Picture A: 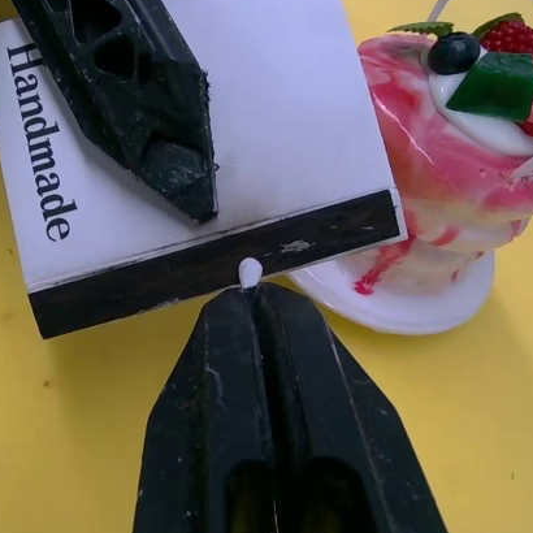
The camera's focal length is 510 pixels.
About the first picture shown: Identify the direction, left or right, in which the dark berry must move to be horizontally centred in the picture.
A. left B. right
A.

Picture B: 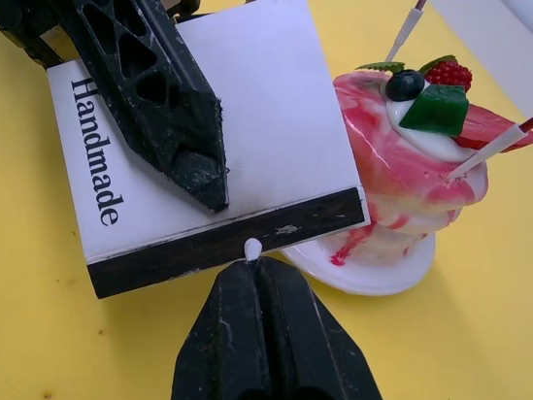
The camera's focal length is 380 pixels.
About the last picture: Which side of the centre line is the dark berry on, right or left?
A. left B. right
B.

